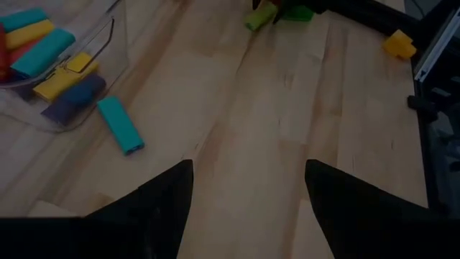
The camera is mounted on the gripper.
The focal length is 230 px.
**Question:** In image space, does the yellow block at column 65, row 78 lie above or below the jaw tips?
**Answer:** The yellow block at column 65, row 78 appears above the jaw tips in the photo.

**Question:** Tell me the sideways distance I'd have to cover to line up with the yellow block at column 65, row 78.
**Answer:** The TCP must translate sideways to align with the yellow block at column 65, row 78, by 0.213 m left.

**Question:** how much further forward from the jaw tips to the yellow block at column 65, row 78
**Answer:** The approach-axis offset between the TCP and the yellow block at column 65, row 78 is 0.188 m.

